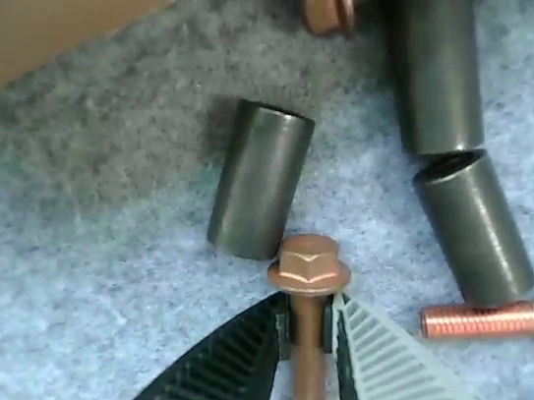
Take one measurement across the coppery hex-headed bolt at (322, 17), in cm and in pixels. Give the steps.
Physical span ≈ 1.0 cm
Endpoints: (304, 17), (354, 17)
Span in the image = 354 − 304 = 50 px
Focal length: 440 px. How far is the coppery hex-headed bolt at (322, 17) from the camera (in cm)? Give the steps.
Distance from the camera = focal length × physical span ÷ span in the image = 440 × 1.0 ÷ 50 = 8.8 cm
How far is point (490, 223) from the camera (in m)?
0.097
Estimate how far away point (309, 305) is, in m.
0.111
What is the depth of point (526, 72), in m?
0.097
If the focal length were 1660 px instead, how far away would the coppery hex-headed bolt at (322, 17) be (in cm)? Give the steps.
Distance from the camera = focal length × physical span ÷ span in the image = 1660 × 1.0 ÷ 50 = 33.2 cm
